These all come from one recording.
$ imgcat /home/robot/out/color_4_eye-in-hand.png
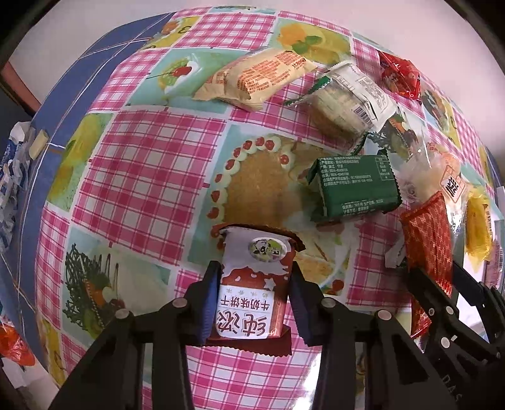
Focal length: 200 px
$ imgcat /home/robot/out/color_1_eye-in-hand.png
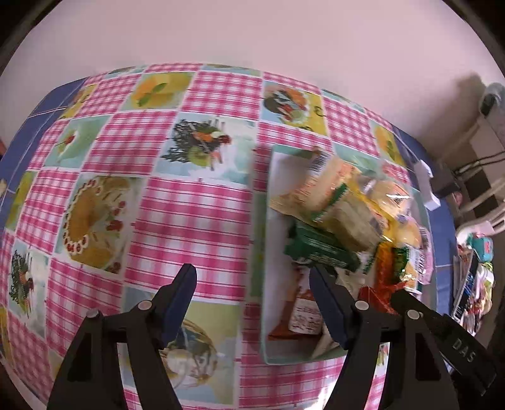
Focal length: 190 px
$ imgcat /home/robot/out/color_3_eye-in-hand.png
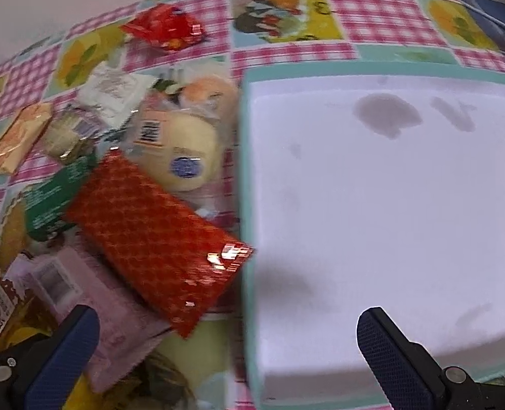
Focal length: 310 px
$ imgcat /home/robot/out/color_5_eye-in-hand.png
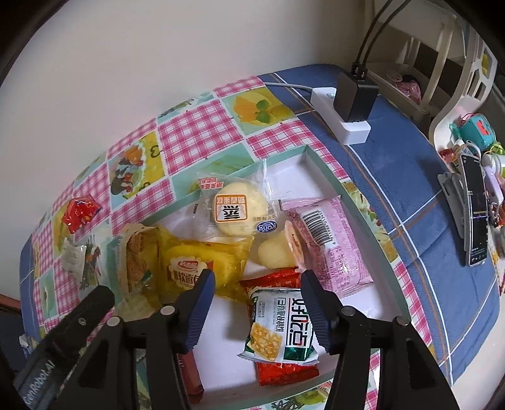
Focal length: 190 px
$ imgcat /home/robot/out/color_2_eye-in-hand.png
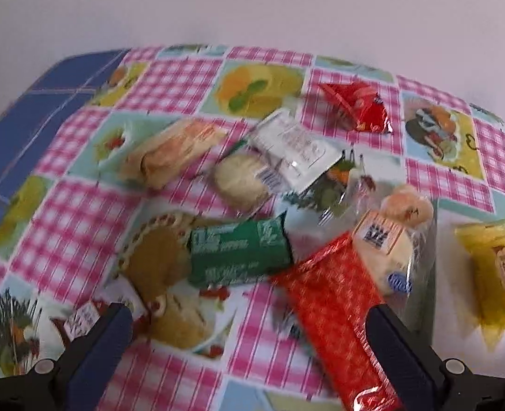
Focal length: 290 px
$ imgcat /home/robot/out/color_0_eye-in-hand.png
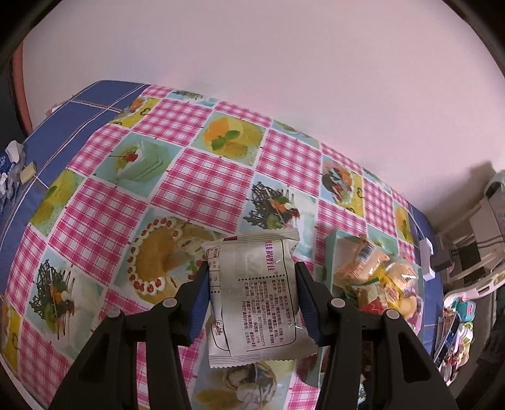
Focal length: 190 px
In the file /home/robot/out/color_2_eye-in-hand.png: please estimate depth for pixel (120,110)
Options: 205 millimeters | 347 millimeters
347 millimeters
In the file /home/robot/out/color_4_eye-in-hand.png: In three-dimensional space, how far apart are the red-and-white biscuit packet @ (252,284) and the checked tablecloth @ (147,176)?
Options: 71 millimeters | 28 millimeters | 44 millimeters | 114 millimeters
114 millimeters
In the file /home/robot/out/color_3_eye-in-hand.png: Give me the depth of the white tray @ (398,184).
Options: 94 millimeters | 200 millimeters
200 millimeters
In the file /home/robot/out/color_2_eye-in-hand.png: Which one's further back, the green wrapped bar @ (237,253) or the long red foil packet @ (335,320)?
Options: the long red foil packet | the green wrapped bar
the green wrapped bar
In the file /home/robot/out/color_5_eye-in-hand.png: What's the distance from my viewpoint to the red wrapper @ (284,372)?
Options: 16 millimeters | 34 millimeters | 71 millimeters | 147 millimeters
147 millimeters
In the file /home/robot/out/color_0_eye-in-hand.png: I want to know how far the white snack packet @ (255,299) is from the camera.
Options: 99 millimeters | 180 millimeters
99 millimeters
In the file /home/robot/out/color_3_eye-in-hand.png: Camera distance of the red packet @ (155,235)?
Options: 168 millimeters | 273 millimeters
168 millimeters
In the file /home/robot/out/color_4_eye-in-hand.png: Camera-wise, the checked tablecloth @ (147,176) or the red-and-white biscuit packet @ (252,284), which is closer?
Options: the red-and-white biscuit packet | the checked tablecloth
the red-and-white biscuit packet
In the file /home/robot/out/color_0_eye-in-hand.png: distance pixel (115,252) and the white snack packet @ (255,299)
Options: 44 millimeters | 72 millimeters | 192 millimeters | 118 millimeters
192 millimeters
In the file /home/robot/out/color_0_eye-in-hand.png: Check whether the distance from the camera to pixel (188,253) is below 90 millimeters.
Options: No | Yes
No
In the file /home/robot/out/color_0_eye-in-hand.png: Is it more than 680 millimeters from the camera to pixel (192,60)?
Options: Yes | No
No
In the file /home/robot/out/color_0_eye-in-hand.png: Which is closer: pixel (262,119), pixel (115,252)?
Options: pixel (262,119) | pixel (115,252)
pixel (115,252)
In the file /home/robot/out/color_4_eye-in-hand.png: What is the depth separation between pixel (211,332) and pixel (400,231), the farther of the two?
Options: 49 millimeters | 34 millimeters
49 millimeters
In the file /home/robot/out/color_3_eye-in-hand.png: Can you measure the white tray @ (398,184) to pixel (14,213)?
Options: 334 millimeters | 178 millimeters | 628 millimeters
334 millimeters
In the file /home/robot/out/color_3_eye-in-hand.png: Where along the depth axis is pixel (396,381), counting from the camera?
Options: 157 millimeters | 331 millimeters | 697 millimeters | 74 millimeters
74 millimeters
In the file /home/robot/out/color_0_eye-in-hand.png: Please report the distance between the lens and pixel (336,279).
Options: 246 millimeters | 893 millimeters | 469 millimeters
246 millimeters
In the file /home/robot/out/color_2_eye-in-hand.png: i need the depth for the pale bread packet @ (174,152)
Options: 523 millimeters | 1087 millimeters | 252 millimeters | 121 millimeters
252 millimeters
